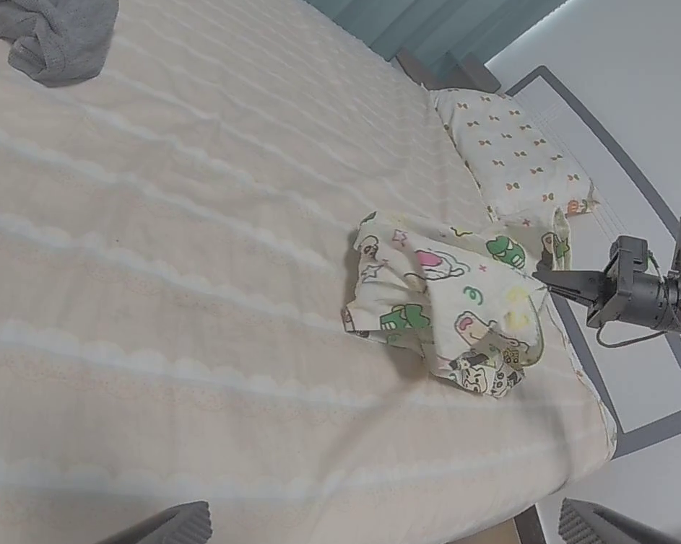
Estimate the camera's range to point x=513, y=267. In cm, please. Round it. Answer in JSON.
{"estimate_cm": 36}
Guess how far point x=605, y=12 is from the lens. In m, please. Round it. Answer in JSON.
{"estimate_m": 1.23}
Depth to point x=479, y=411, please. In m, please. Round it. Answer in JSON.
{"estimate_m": 0.44}
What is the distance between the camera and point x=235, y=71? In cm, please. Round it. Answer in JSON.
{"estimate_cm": 53}
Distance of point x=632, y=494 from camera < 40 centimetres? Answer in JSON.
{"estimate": false}
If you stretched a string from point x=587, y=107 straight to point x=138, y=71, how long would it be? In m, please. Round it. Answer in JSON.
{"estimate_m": 1.48}
